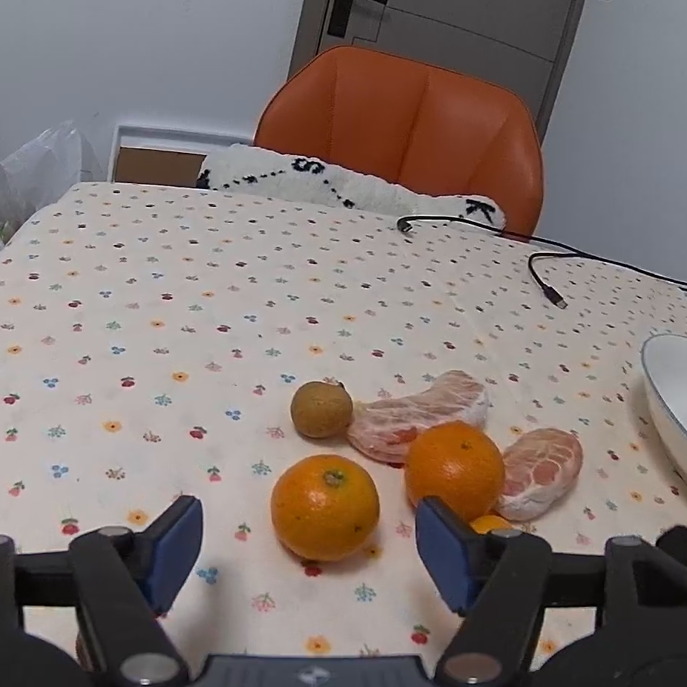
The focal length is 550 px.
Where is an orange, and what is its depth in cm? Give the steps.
Position in the image: (323, 501)
Edge pixels: (271, 507), (379, 507)
Apparent size = 379 - 271 = 108 px
Physical size ≈ 3.7 cm
Distance = focal length * physical size / apparent size = 550 * 3.7 / 108 = 18.8 cm
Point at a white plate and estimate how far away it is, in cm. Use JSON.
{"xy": [686, 374], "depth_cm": 34.2}
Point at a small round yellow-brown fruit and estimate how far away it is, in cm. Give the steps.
Position in the image: (319, 407)
Edge pixels: (290, 410), (352, 410)
Apparent size = 352 - 290 = 62 px
Physical size ≈ 2.7 cm
Distance = focal length * physical size / apparent size = 550 * 2.7 / 62 = 24.0 cm
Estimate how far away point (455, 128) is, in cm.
82.8
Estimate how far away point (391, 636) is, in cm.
17.1
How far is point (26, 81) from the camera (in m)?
1.333
